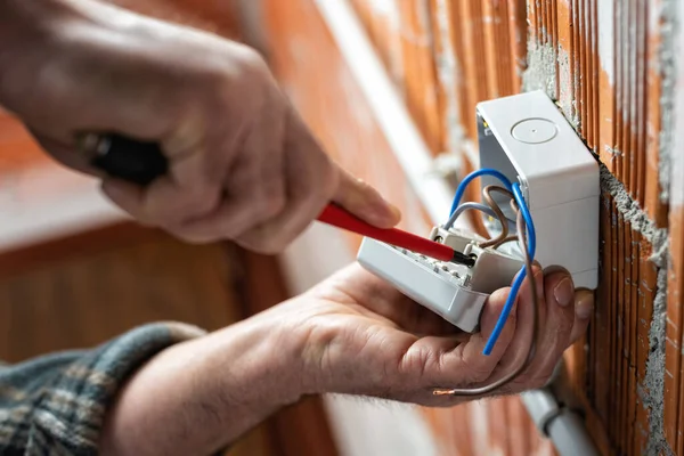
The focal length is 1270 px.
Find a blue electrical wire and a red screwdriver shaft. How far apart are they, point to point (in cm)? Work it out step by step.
Blue electrical wire: at (522, 271), depth ≈ 66.1 cm
Red screwdriver shaft: at (391, 236), depth ≈ 69.1 cm
Difference across the image ≈ 7.0 cm
Depth difference = 69.1 - 66.1 = 3.0 cm
Distance = sqrt(difference across the image^2 + depth difference^2) = sqrt(7.0^2 + 3.0^2) = 7.6 cm
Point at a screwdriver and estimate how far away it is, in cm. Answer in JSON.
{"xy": [157, 164], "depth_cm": 59.5}
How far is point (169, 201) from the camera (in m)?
0.60
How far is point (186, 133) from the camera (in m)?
0.58
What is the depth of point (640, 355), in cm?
67.6
